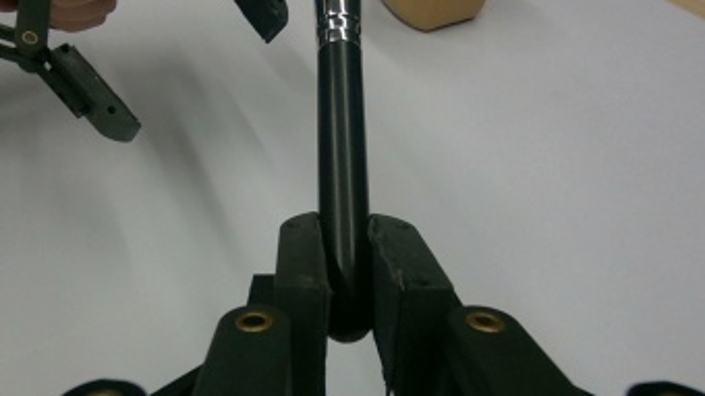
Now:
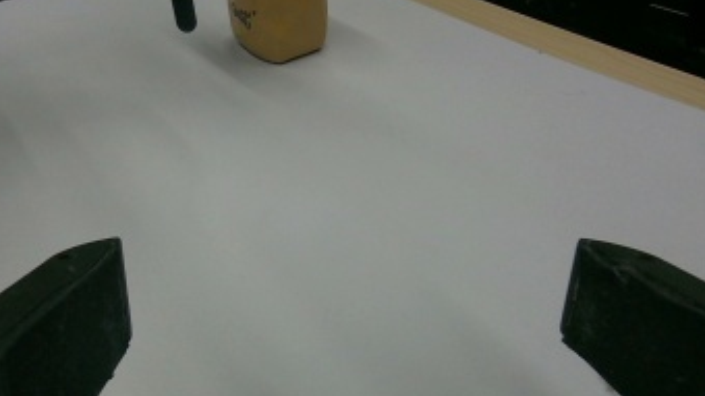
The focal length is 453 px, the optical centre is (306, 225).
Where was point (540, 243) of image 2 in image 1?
out of view
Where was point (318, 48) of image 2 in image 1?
[471, 17]
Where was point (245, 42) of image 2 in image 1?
[391, 2]
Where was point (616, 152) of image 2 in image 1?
out of view
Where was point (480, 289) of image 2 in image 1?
[640, 350]
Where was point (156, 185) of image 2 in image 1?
[284, 161]
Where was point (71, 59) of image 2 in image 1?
[205, 2]
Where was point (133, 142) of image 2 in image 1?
[263, 107]
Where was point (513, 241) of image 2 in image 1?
[690, 298]
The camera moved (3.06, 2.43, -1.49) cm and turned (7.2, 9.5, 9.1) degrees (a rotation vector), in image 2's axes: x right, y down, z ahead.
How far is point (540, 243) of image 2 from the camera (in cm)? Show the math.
In image 1: out of view, so can't triangulate
Depth ≈ 22.3 cm
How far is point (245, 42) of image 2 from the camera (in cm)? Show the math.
In image 1: (391, 2)
Lens distortion: small
Corrected for the turn = (391, 2) rotated by (-7.2, -9.5, -9.1) degrees = (283, 67)
Shift in x = 283 - 245 = 38 px
Pixels from centre = 283 - 306 = -23 px
Depth = (focal length · move right - pixels from centre · move ahead) / shift = (453 · 3.06 - (-23) · (-1.49)) / 38 = (1386.18 - 34.27) / 38 = 1351.91 / 38 = 35.6 cm
